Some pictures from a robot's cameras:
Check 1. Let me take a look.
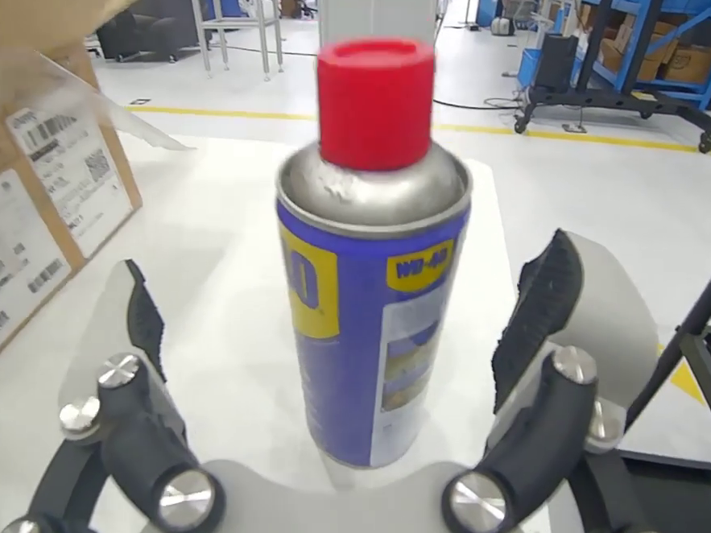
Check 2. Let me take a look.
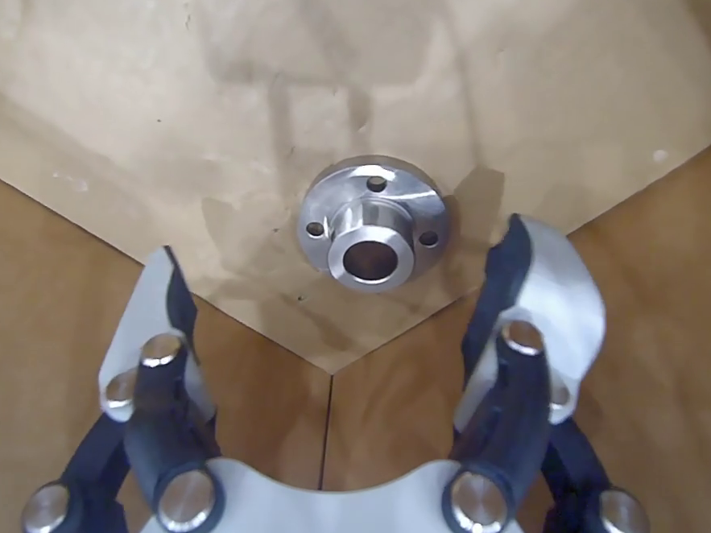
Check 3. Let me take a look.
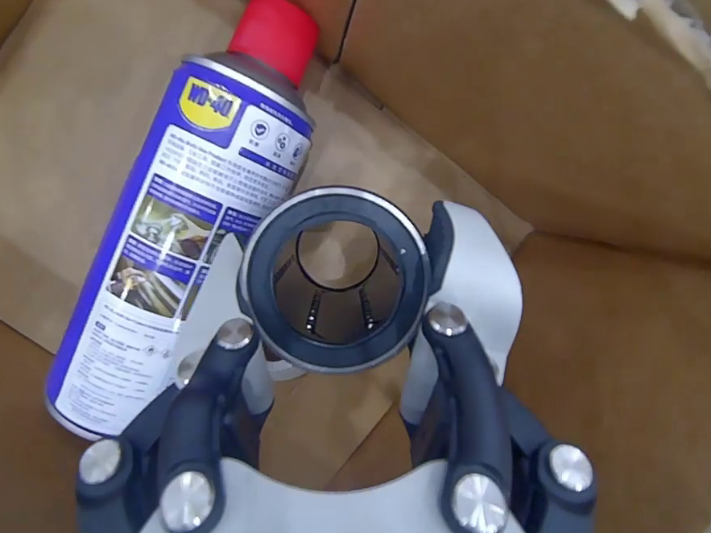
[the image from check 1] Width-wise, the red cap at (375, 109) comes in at 2.9 centimeters.
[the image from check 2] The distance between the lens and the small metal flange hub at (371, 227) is 12.3 centimeters.
